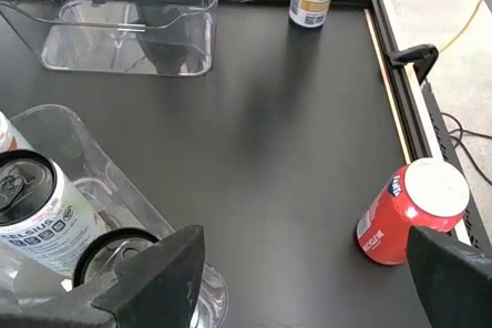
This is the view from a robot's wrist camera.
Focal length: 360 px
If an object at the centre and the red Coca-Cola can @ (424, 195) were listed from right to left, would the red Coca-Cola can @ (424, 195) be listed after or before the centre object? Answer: Before
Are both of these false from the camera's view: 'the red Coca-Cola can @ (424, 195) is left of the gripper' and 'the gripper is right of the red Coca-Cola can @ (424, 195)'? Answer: Yes
